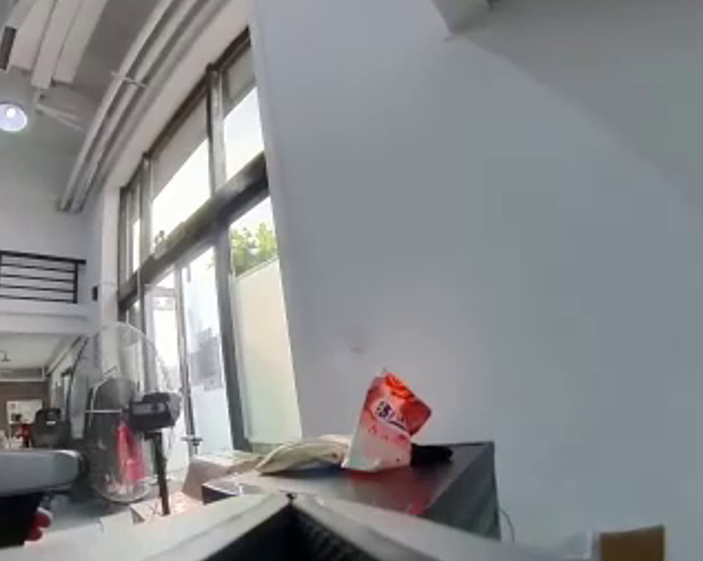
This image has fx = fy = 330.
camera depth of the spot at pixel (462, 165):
123 cm
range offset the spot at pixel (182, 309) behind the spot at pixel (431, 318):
168 cm
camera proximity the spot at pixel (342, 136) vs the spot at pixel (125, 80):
the spot at pixel (342, 136)
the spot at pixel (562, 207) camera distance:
102 cm
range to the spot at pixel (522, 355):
102 cm
